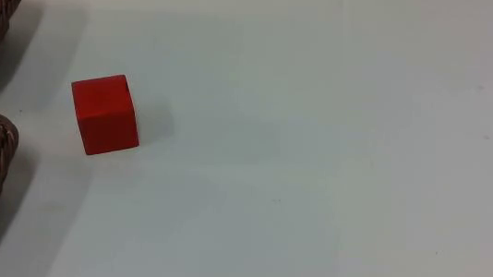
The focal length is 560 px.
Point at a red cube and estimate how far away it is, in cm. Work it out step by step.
Location: (104, 113)
Endpoints: (99, 77), (111, 150)
Apparent size = √((111 - 99)² + (150 - 77)²) = 74 px
Real size ≈ 6.7 cm
Depth = focal length × real size / apparent size = 560 × 6.7 / 74 = 50.7 cm
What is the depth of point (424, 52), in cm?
62.3
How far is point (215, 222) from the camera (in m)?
0.470
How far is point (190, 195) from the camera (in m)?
0.489
